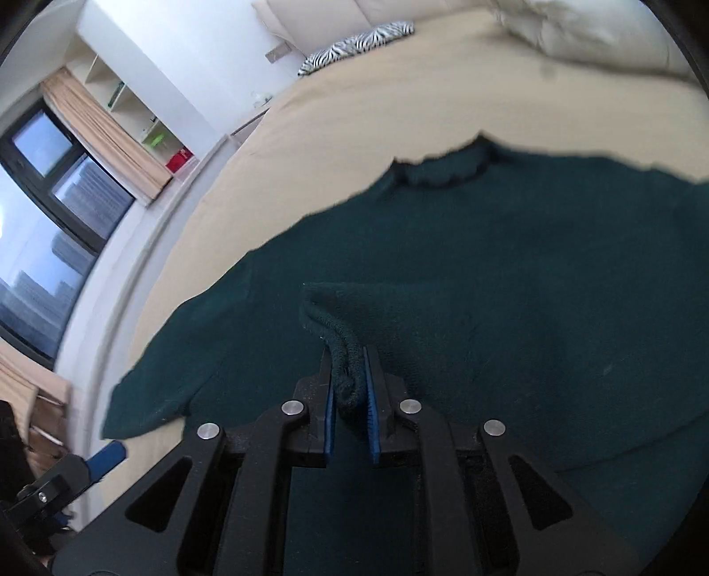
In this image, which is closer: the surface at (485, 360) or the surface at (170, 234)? surface at (485, 360)
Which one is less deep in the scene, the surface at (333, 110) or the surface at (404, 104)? surface at (404, 104)
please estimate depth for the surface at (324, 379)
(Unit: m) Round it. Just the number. 0.10
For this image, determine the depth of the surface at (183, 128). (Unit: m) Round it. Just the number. 1.43
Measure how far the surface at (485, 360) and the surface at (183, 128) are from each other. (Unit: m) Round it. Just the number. 2.10
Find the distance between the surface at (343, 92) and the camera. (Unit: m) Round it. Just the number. 0.56
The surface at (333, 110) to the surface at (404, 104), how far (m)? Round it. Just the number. 0.19
